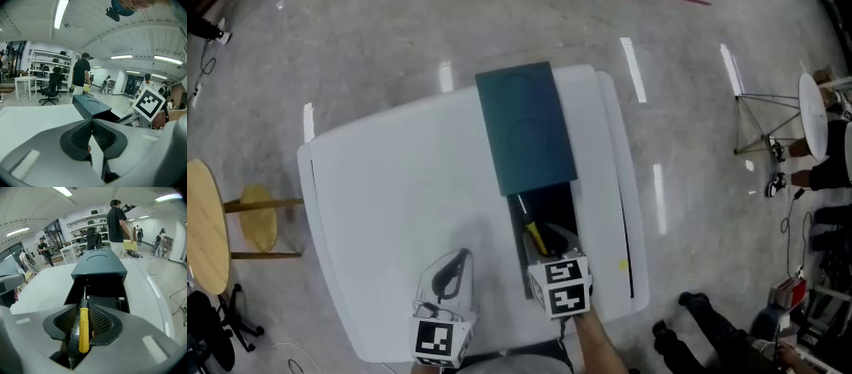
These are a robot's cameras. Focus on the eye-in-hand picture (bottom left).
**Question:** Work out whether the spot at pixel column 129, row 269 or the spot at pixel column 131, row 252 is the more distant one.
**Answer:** The spot at pixel column 131, row 252

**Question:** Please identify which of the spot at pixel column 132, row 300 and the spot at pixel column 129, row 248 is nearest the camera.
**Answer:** The spot at pixel column 132, row 300

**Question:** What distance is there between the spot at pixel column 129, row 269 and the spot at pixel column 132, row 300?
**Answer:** 6.4 in

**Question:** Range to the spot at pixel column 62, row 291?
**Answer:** 8.0 in

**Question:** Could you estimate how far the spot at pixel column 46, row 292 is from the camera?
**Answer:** 8.1 in

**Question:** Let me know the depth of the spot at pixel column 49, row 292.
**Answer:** 8.2 in

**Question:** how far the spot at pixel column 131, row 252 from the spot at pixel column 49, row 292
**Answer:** 123.1 in

